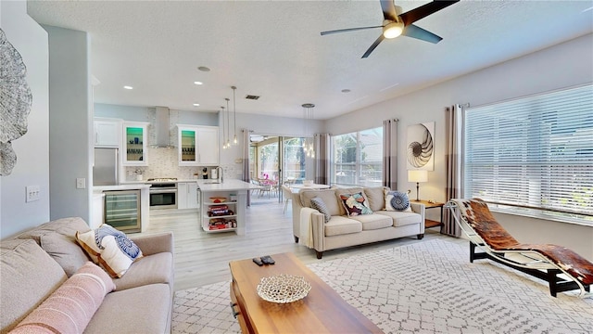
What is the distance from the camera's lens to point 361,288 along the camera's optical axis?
104 inches

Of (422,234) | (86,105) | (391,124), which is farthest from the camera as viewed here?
(391,124)

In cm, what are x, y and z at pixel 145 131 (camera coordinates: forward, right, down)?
(654, -411, -97)

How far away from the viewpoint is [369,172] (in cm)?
680

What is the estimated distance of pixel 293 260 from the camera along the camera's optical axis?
7.43ft

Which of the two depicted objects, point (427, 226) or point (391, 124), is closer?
point (427, 226)

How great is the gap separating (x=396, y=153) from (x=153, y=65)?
5.15 m

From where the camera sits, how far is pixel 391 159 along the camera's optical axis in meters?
5.74

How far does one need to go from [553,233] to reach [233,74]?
17.7 ft

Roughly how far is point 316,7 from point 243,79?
2.36 meters

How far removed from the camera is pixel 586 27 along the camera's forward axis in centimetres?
285

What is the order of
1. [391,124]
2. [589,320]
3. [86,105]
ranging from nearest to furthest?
[589,320], [86,105], [391,124]

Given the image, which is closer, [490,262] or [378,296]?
[378,296]

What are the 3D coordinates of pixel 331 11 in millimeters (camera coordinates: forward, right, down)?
(2488, 359, -1602)

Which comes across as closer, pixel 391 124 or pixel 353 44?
pixel 353 44

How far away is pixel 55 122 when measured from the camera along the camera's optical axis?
9.09 ft

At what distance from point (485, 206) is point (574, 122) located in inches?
59.8

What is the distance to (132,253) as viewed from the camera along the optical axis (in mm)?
2133

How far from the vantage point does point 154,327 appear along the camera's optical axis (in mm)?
1284

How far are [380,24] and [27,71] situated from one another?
333cm

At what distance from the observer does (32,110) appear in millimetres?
2008

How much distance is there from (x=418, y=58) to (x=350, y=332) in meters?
3.79

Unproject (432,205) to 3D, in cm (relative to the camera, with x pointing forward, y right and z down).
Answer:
(447, 252, 71)
